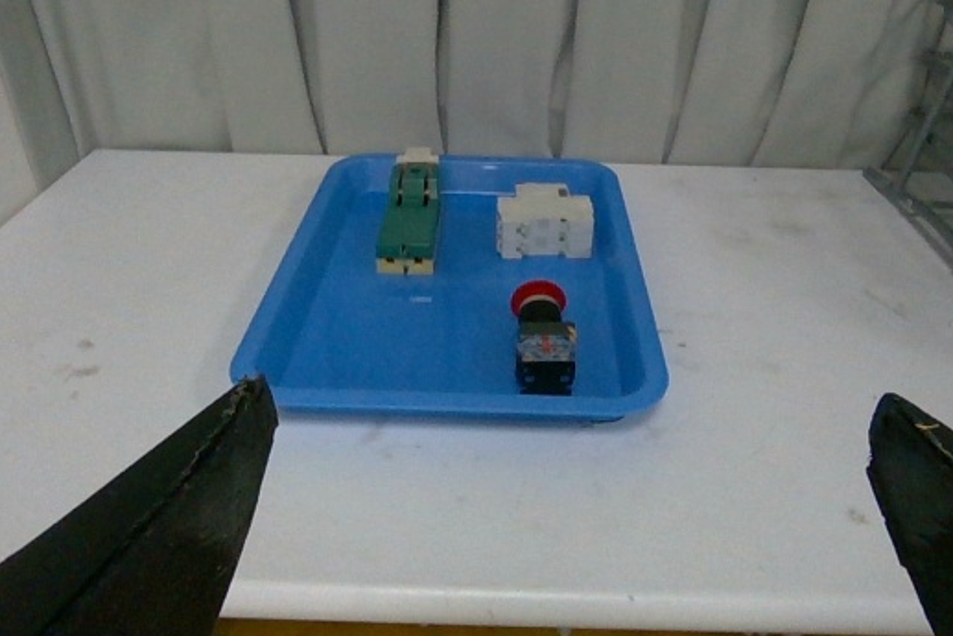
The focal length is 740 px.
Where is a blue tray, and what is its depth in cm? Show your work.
Location: (343, 336)
Edge pixels: (271, 280), (646, 293)
Span in the image = √((646 − 271)² + (293 − 280)²) = 375 px
True span ≈ 26.1 cm
Depth = focal length × true span ÷ span in the image = 740 × 26.1 ÷ 375 = 51.5 cm
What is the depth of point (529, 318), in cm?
48.1
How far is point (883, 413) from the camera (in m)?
0.098
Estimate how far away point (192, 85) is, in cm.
71.6
